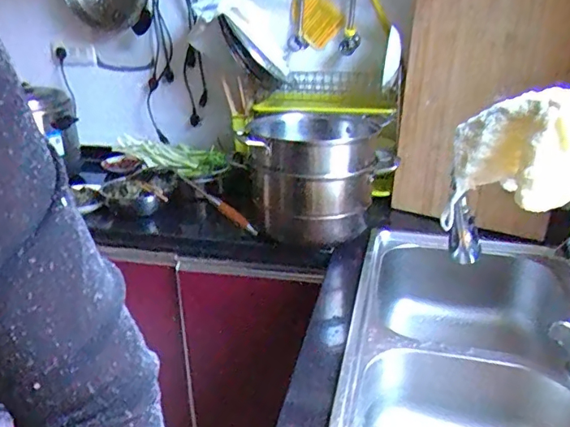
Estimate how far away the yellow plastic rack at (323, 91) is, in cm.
130.9
